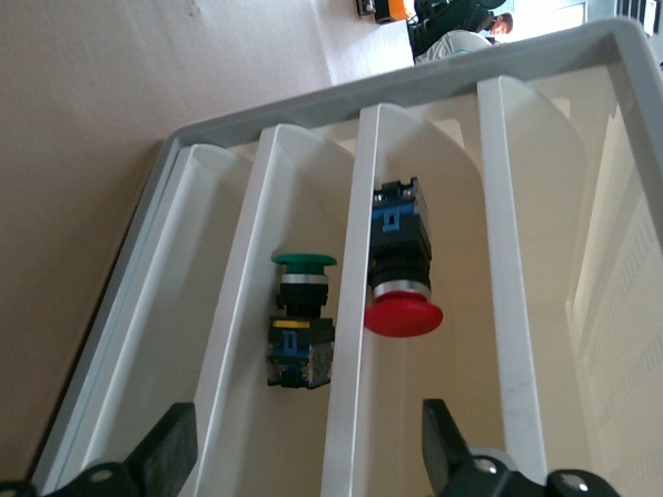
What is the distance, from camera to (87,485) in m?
0.103

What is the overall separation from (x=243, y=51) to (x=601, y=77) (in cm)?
30.9

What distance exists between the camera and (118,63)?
0.272 m

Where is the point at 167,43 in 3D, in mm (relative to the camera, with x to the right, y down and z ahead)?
(-119, -149, 315)

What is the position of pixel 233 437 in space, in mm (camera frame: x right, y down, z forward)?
(-46, 89, 202)

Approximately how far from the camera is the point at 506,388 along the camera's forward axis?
5.96 inches

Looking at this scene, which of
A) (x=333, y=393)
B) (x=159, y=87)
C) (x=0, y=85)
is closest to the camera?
(x=333, y=393)

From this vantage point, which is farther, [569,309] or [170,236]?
[569,309]

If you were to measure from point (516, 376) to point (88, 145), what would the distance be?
0.251 m

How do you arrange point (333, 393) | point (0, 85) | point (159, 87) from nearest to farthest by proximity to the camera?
1. point (333, 393)
2. point (0, 85)
3. point (159, 87)

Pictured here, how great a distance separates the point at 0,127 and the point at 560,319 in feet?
1.584

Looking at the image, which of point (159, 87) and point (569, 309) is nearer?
point (159, 87)

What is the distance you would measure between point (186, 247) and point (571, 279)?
340mm

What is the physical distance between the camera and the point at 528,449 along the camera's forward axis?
14.0 cm

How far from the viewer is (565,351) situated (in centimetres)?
43.1

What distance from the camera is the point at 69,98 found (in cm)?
24.0

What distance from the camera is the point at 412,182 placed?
8.84 inches

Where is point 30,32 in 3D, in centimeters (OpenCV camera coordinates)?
(-15.4, -11.1, 22.3)

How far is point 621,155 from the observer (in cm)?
23.0

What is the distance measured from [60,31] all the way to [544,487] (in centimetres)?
30.0

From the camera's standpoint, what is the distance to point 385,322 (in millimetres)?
202

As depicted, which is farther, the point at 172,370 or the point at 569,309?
the point at 569,309

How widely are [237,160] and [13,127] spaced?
0.128 m
